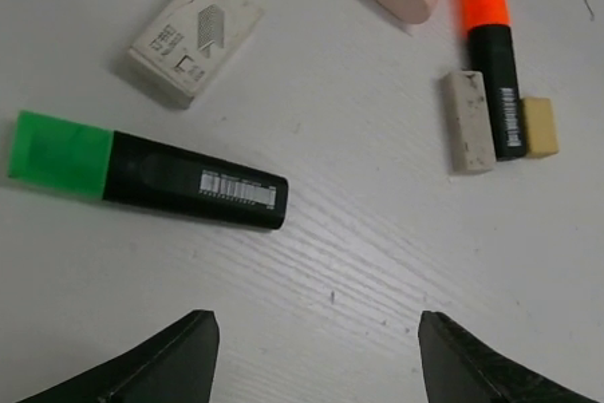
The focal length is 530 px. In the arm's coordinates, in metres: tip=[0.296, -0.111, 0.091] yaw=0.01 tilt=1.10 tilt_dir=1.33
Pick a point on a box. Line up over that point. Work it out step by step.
Box: at (180, 52)
Spot straight below the gripper: (238, 330)
Error right in the picture ~ -0.032 m
Error up in the picture ~ 0.109 m
Picture right, in the arm's axes = (cos(yaw), sin(yaw)) = (cos(0.01), sin(0.01)) = (1.000, 0.010)
Picture up, in the arm's axes = (-sin(yaw), cos(yaw)) = (-0.010, 1.000)
Move = error right * picture right + error up * picture up = -0.032 * (1.000, 0.010) + 0.109 * (-0.010, 1.000) = (-0.033, 0.109) m
New position = tip + move = (0.296, -0.111) + (-0.033, 0.109) = (0.263, -0.002) m
Distance to move = sqrt((-0.033)**2 + 0.109**2) = 0.114 m
Already lined up (within 0.02 m)? 0.114 >= 0.02, so no
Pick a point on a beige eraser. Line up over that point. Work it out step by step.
Beige eraser: at (543, 143)
Spot straight below the gripper: (238, 330)
Error right in the picture ~ 0.168 m
Error up in the picture ~ 0.105 m
Picture right, in the arm's axes = (cos(yaw), sin(yaw)) = (cos(0.01), sin(0.01)) = (1.000, 0.010)
Picture up, in the arm's axes = (-sin(yaw), cos(yaw)) = (-0.010, 1.000)
Move = error right * picture right + error up * picture up = 0.168 * (1.000, 0.010) + 0.105 * (-0.010, 1.000) = (0.167, 0.107) m
New position = tip + move = (0.296, -0.111) + (0.167, 0.107) = (0.463, -0.004) m
Distance to move = sqrt(0.167**2 + 0.107**2) = 0.198 m
Already lined up (within 0.02 m)? 0.198 >= 0.02, so no
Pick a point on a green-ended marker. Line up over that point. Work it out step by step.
Green-ended marker: at (60, 155)
Spot straight below the gripper: (238, 330)
Error right in the picture ~ -0.070 m
Error up in the picture ~ 0.061 m
Picture right, in the arm's axes = (cos(yaw), sin(yaw)) = (cos(0.01), sin(0.01)) = (1.000, 0.010)
Picture up, in the arm's axes = (-sin(yaw), cos(yaw)) = (-0.010, 1.000)
Move = error right * picture right + error up * picture up = -0.070 * (1.000, 0.010) + 0.061 * (-0.010, 1.000) = (-0.071, 0.060) m
New position = tip + move = (0.296, -0.111) + (-0.071, 0.060) = (0.225, -0.051) m
Distance to move = sqrt((-0.071)**2 + 0.060**2) = 0.093 m
Already lined up (within 0.02 m)? 0.093 >= 0.02, so no
